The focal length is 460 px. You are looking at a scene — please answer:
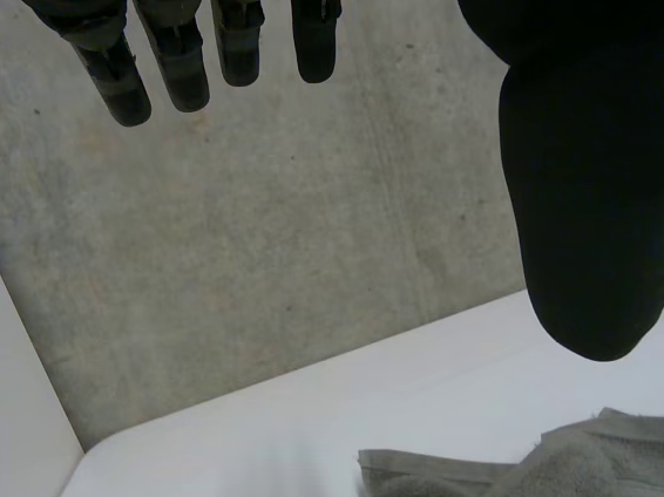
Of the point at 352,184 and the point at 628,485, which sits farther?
the point at 352,184

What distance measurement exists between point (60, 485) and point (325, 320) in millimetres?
418

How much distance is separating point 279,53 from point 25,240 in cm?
44.0

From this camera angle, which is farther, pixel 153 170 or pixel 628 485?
pixel 153 170

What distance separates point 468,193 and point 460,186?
1.8 cm

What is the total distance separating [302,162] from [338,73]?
13.8cm

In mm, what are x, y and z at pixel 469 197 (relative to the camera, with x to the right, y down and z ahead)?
(220, -82, 737)

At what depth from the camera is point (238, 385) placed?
719 millimetres

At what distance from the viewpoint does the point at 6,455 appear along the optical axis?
20.54 inches

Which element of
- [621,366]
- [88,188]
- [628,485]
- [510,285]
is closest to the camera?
[628,485]

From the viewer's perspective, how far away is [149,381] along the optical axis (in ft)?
2.28

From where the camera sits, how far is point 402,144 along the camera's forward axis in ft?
2.30

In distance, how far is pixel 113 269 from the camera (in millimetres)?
658

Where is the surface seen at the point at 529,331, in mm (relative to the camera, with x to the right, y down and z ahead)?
(279, 117, 647)

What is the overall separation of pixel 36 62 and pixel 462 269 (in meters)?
0.68

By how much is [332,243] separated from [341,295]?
8.6 cm

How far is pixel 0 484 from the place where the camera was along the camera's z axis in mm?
497

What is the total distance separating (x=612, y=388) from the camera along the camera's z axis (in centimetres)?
48.6

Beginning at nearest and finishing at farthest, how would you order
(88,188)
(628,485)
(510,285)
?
(628,485) → (88,188) → (510,285)

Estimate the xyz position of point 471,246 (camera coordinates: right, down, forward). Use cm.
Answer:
(22.7, -0.3, 75.2)

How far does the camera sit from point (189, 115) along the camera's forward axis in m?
0.64

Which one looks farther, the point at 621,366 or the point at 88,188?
the point at 88,188

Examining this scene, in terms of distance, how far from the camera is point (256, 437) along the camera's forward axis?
0.58m
